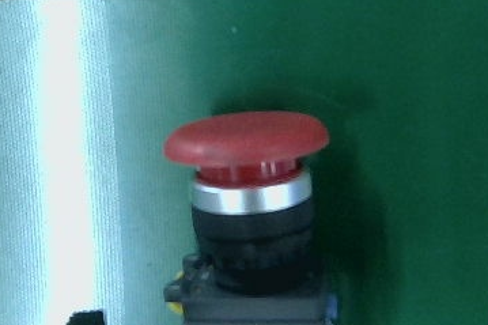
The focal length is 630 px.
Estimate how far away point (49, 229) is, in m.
0.183
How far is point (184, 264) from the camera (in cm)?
16.9
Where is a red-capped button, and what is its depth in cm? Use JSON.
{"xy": [252, 148], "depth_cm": 14.9}
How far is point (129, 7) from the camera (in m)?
0.173
